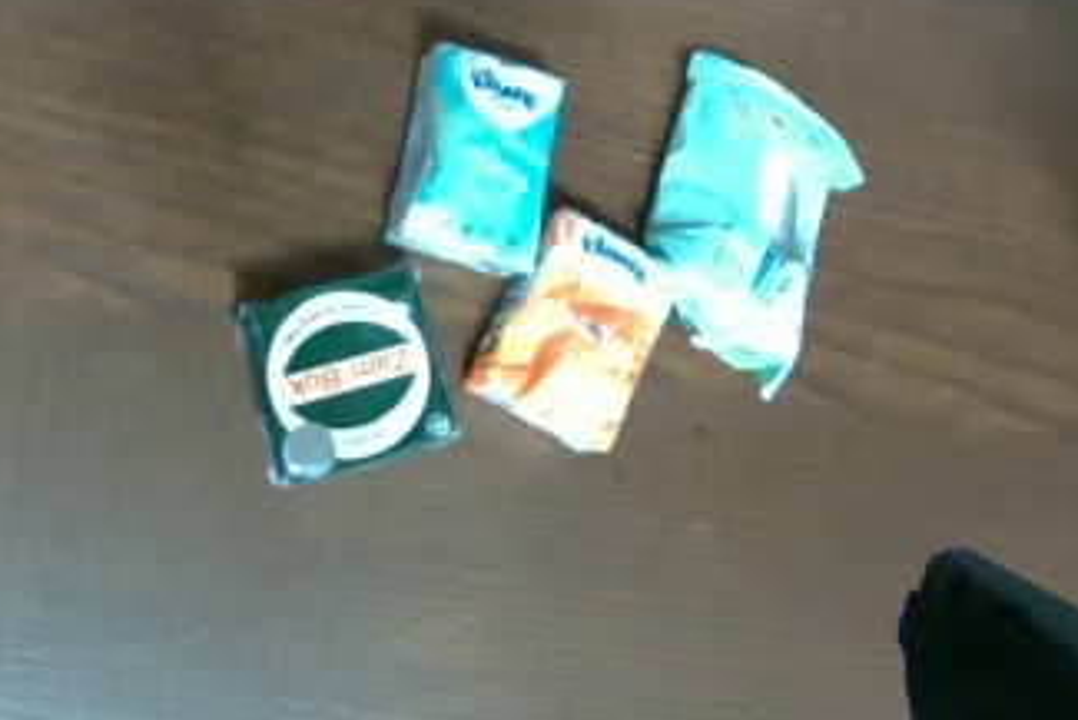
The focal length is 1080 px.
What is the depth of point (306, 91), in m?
0.404
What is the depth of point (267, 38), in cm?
40.4
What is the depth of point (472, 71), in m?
0.385
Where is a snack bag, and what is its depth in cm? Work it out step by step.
Position in the image: (578, 320)
Endpoints: (531, 424), (623, 240)
Span in the image = √((623 - 531)² + (424 - 240)²) = 206 px
True span ≈ 7.4 cm
Distance = focal length × true span / span in the image = 1080 × 7.4 / 206 = 38.8 cm
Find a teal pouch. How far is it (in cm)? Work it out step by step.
Position in the image: (475, 170)
Endpoints: (457, 259), (500, 61)
Span in the image = √((500 - 457)² + (259 - 61)²) = 203 px
True span ≈ 7.4 cm
Distance = focal length × true span / span in the image = 1080 × 7.4 / 203 = 39.4 cm
